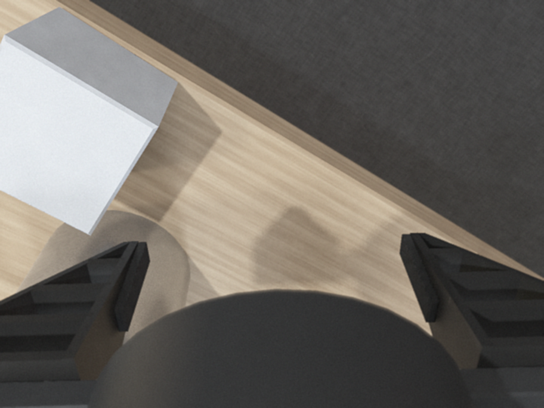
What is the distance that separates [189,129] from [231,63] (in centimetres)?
67.5

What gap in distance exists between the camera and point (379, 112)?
0.942m

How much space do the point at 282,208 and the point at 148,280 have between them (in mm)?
79

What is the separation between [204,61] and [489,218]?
2.166 feet

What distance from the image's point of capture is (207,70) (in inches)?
35.18

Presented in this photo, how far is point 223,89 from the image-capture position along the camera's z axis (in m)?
0.255

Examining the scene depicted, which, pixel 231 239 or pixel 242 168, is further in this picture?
pixel 231 239

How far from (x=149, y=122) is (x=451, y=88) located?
84.4 cm

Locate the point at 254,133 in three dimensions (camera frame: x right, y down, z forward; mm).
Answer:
(-9, -34, 249)

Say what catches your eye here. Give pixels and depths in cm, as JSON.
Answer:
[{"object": "cube", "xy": [73, 116], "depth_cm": 18.2}]

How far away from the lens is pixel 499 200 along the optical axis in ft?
3.427

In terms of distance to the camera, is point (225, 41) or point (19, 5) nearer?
point (19, 5)

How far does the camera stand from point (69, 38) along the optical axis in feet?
0.647

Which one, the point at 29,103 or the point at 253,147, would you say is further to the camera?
the point at 253,147

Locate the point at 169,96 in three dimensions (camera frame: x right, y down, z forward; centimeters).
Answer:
(-4.3, -4.5, 21.5)

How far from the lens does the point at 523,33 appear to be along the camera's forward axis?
87.7 cm

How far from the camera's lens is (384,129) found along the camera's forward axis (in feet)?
3.146

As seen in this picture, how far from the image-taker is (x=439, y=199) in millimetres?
1040
